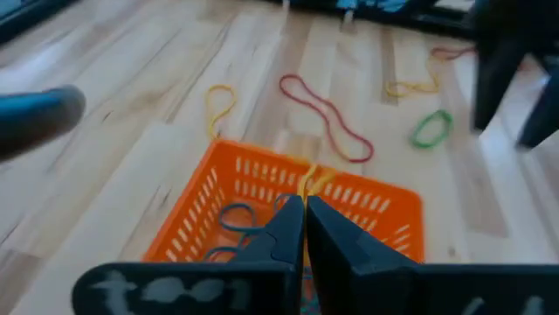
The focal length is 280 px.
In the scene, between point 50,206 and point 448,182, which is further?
point 448,182

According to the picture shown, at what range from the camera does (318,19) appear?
473mm

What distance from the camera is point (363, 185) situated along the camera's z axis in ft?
0.656

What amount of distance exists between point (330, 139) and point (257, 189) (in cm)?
11.0

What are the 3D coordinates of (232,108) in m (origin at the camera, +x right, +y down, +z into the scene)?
(-0.054, -0.059, 0.316)

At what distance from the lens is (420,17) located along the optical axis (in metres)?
0.477

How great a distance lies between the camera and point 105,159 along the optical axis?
25.6 centimetres

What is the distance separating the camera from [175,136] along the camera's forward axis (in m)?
0.283

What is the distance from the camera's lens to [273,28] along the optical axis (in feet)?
1.440

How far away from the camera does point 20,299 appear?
0.183 m

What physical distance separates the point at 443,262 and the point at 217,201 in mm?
188

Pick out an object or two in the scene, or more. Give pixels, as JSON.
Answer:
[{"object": "yellow rubber band", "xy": [307, 178]}]

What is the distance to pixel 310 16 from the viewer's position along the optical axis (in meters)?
0.477

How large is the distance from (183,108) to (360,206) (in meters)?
0.211

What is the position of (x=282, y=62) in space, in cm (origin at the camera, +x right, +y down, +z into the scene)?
(0.2, -13.2, 38.2)

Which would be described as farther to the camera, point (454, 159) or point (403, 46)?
point (403, 46)

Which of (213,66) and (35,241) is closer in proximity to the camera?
(35,241)

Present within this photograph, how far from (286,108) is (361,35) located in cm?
22.7
